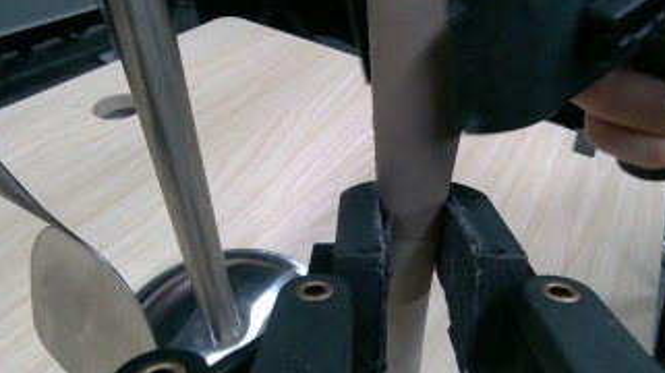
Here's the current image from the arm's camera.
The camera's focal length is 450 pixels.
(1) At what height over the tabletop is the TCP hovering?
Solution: 0.19 meters.
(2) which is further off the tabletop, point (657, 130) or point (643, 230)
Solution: Point (657, 130).
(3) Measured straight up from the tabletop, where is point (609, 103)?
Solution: 0.19 meters.
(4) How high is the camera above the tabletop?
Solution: 0.27 meters.
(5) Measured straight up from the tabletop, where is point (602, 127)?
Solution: 0.18 meters.
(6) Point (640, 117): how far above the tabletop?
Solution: 0.19 meters.
